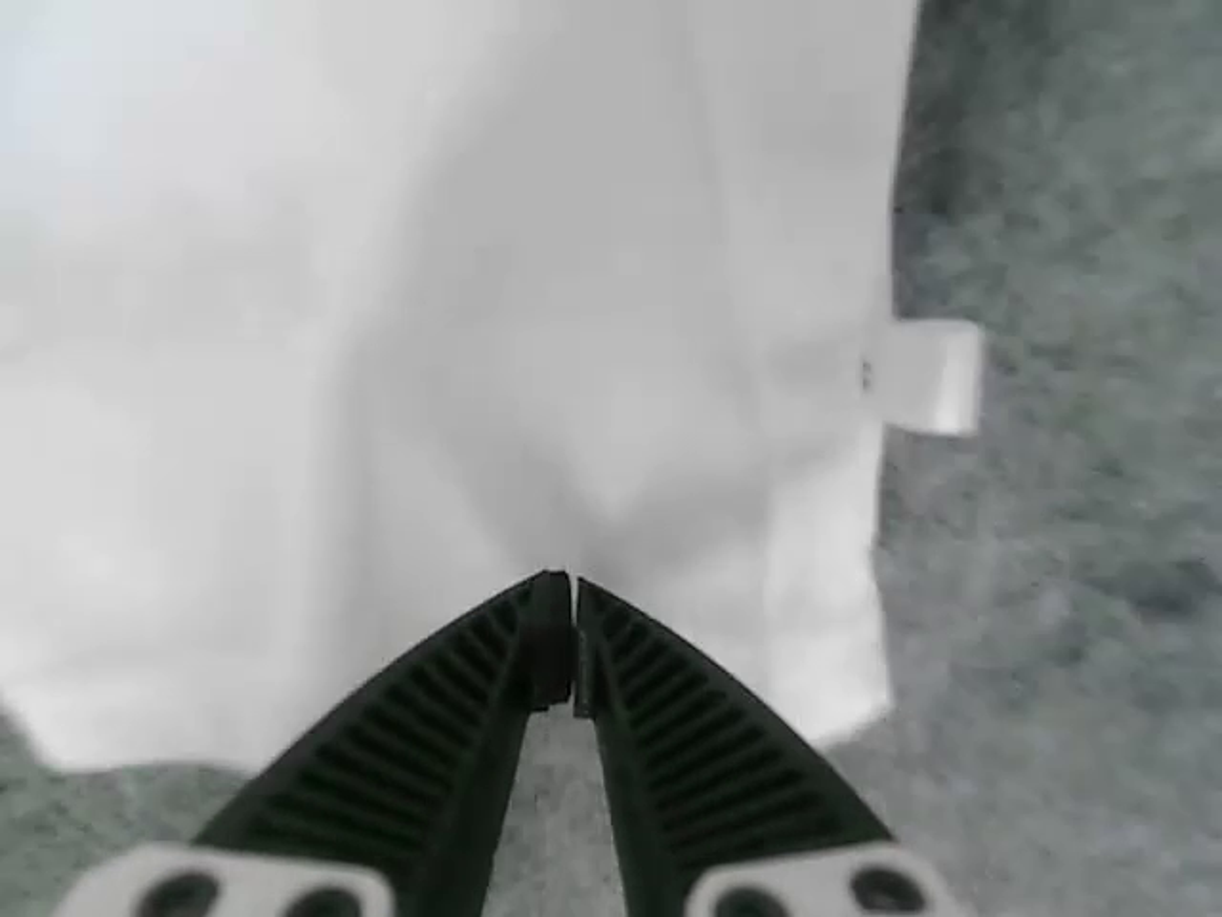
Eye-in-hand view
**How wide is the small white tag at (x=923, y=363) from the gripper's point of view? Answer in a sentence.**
The small white tag at (x=923, y=363) has a width of 1.7 centimetres.

